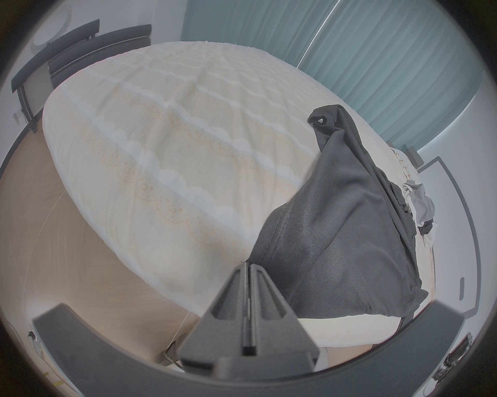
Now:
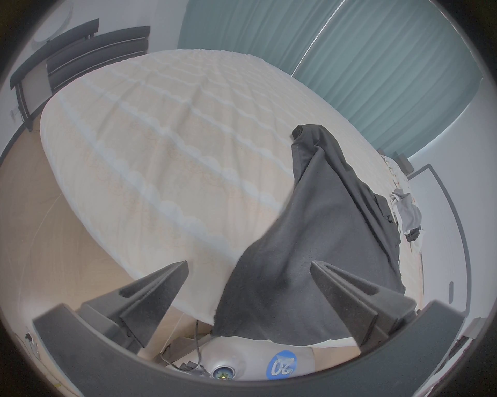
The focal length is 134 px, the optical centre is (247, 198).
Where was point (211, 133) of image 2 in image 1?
[219, 107]
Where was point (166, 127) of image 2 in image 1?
[170, 101]
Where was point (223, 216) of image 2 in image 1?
[234, 187]
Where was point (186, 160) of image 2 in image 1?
[191, 130]
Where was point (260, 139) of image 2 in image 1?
[271, 115]
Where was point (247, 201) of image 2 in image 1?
[262, 173]
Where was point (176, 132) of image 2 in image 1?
[181, 105]
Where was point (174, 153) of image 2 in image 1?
[178, 123]
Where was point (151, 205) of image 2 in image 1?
[148, 175]
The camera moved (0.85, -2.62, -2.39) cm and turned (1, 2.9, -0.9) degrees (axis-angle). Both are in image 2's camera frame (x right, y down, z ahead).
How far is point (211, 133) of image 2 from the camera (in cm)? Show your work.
Same point in image 1: (219, 107)
Lens distortion: too large to triangulate
Depth by eye: about 18.4 cm
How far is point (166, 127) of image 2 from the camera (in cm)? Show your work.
Same point in image 1: (170, 101)
Lens distortion: too large to triangulate
Depth by eye: about 15.5 cm
